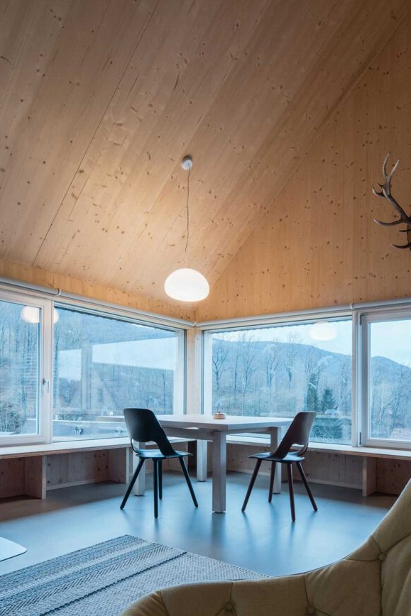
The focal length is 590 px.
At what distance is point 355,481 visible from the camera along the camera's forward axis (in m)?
5.74

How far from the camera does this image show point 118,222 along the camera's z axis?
550 centimetres

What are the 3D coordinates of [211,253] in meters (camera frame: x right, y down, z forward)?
(0.06, -0.61, 6.61)

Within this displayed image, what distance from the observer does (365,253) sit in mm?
5675

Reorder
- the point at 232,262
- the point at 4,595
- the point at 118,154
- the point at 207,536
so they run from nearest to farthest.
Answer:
1. the point at 4,595
2. the point at 207,536
3. the point at 118,154
4. the point at 232,262

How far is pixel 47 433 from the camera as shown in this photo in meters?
5.46

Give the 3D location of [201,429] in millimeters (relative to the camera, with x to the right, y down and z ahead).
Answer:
(-25, 947, 4758)

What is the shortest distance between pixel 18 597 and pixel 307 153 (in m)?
4.78

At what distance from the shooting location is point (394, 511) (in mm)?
1332

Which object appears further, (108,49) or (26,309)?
(26,309)

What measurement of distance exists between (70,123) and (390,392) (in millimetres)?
3701

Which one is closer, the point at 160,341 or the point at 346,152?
the point at 346,152

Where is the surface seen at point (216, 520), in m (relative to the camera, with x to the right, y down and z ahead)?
(0.08, 1.52, 4.38)

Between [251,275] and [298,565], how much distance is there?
147 inches

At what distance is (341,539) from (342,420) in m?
2.08

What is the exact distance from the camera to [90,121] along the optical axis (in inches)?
173

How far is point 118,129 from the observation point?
4.60 meters

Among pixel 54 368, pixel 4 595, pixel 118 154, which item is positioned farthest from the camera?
pixel 54 368

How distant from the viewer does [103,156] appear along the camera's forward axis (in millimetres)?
4730

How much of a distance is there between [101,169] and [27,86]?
3.46 feet

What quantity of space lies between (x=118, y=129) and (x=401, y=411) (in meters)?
3.55

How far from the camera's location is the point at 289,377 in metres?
6.45

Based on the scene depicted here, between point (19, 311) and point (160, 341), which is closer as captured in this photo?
point (19, 311)
